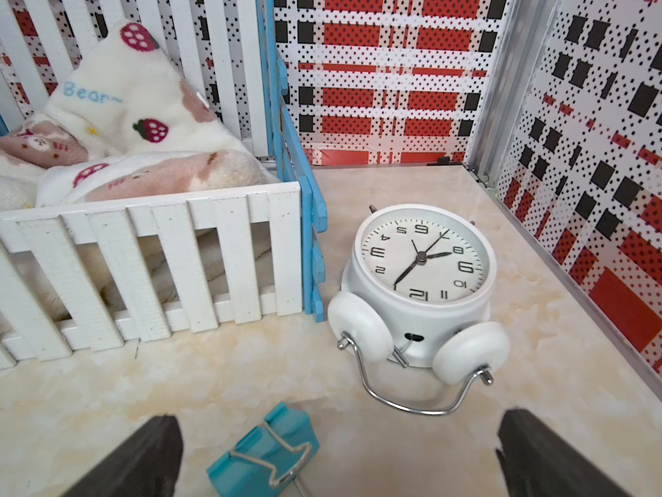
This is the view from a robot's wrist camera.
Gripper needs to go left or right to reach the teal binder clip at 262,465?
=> Left for the teal binder clip at 262,465.
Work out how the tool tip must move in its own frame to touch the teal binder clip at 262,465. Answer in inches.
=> Go 1.4 in left, 3.0 in down and 1.6 in forward.
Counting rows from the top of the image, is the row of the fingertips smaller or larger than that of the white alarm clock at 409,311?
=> The row number is larger for the fingertips.
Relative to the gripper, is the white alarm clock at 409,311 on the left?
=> No.
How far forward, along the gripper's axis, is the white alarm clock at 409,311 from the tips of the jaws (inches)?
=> Approximately 4.4 in.
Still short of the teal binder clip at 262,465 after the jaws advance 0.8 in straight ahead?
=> Yes.
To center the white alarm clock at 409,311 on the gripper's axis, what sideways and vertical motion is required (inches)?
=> Go 1.8 in right and 1.7 in down.
